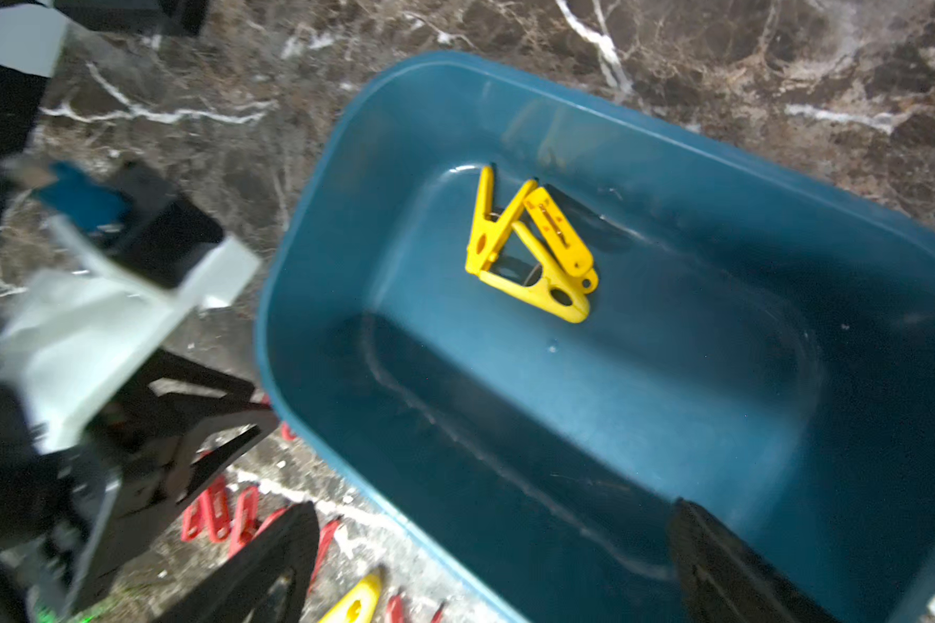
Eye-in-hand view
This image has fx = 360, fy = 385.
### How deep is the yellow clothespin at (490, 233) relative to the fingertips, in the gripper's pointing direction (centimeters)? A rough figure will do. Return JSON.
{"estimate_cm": 13}

